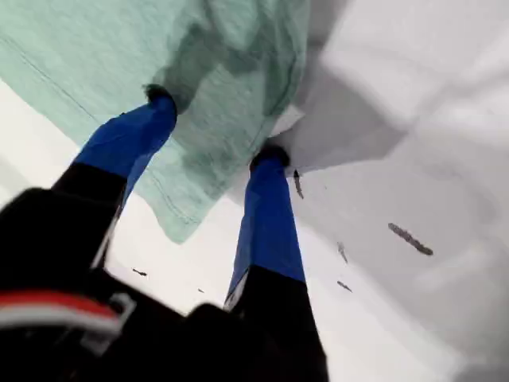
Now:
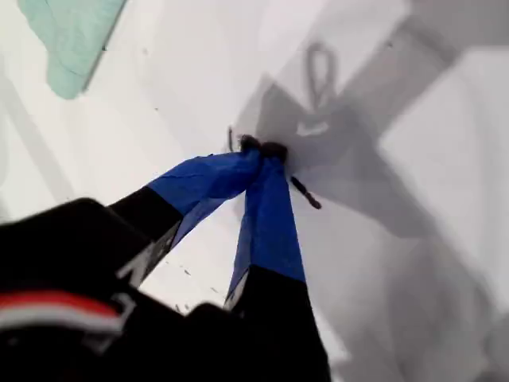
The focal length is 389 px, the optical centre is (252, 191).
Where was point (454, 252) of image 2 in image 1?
out of view
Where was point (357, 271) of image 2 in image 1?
[431, 282]
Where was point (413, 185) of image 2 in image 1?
[492, 198]
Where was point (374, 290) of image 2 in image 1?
[452, 296]
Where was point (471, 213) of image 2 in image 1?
out of view
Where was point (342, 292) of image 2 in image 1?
[414, 302]
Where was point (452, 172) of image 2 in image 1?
out of view
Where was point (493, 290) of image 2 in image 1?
out of view
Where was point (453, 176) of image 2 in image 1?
out of view
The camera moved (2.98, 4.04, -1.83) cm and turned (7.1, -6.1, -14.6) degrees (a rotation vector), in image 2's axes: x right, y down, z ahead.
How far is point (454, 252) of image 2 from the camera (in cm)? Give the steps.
Same point in image 1: out of view, so can't triangulate
Depth by eye: about 13.1 cm
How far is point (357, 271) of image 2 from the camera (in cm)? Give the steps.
Same point in image 1: (431, 282)
Lens distortion: small
With the camera's turn undone = (431, 282) rotated by (-7.1, 6.1, 14.6) degrees = (455, 394)
Shift in y = 394 - 271 = 123 px
Pixels from centre = 394 - 191 = 203 px
Depth = (focal length * move down - pixels from centre * move ahead) / shift = (389 * 4.04 - 203 * (-1.83)) / 123 = (1571.56 - (-371.49)) / 123 = 1943.05 / 123 = 15.8 cm
